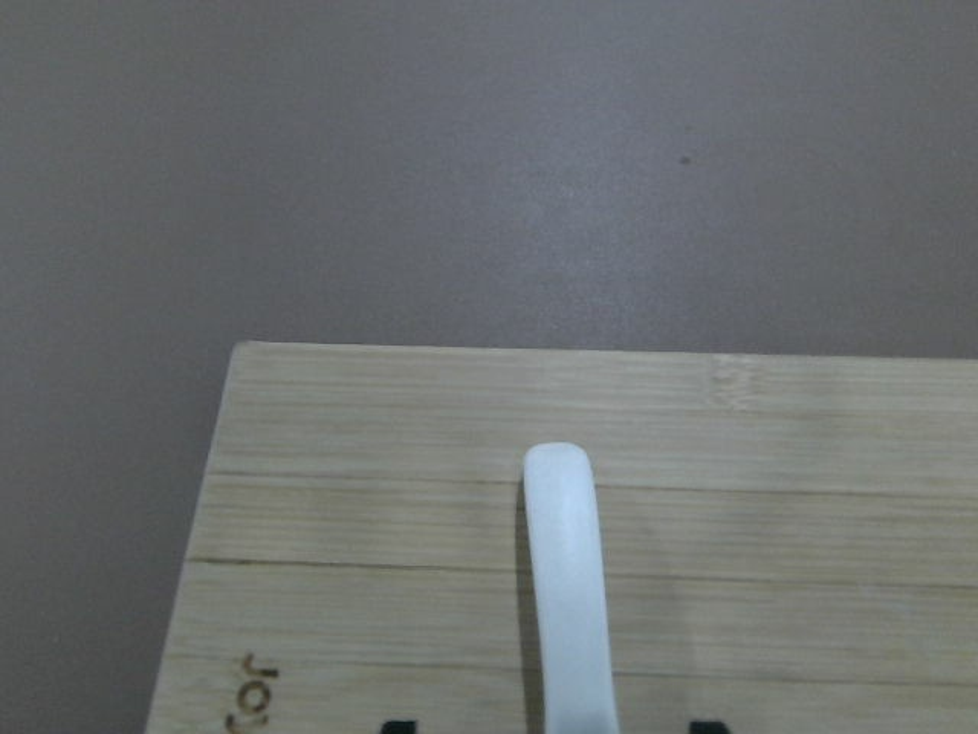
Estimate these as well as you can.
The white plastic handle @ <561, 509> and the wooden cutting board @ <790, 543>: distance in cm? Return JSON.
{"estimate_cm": 6.1}
